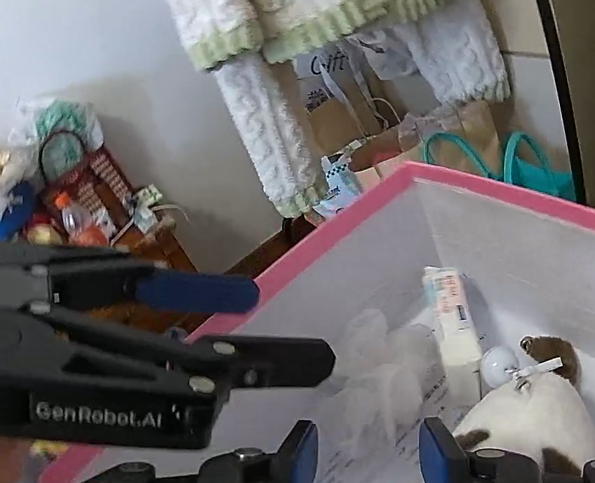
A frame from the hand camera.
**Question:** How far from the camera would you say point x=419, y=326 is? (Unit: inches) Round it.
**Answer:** 12 inches from the camera.

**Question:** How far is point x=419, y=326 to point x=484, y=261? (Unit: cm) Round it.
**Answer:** Looks like 6 centimetres.

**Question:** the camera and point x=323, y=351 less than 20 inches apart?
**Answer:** yes

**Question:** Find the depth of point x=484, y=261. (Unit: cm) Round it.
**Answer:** That's 31 centimetres.

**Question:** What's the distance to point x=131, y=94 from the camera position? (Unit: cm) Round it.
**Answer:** The depth is 134 centimetres.

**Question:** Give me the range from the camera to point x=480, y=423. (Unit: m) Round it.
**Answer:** It's roughly 0.20 metres from the lens.

